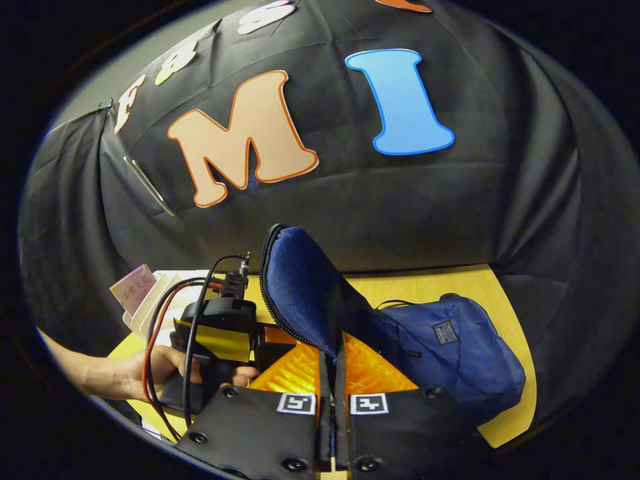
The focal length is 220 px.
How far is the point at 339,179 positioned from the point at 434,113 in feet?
0.808

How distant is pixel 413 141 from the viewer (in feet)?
1.079

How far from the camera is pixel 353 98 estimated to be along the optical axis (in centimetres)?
31.4

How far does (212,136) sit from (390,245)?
521 millimetres

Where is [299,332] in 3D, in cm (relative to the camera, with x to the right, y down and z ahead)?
(-1.2, 5.9, 11.0)

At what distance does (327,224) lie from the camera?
0.487 meters

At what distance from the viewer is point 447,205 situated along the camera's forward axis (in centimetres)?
37.7

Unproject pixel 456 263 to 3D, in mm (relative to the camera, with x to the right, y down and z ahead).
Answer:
(337, 63, 451)

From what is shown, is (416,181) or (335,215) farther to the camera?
(335,215)

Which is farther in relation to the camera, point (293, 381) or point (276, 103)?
point (276, 103)

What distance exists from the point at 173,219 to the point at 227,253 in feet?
0.859

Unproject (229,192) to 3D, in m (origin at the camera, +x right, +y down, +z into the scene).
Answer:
(-0.233, -0.137, 0.497)

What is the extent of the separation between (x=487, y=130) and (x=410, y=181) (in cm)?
21.4

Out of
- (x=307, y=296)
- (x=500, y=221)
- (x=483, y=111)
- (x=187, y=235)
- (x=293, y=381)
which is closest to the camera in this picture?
(x=293, y=381)

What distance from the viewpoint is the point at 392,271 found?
1.748 ft

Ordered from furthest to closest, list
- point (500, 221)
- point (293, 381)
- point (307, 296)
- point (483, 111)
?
point (500, 221) → point (483, 111) → point (307, 296) → point (293, 381)

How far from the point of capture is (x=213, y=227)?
1.972 feet

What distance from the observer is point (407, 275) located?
0.509 m

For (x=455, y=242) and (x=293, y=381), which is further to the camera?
(x=455, y=242)

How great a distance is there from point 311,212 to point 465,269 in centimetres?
41.8

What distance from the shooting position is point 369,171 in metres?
0.388

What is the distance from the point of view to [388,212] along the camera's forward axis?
0.427m

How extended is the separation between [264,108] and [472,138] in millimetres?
418
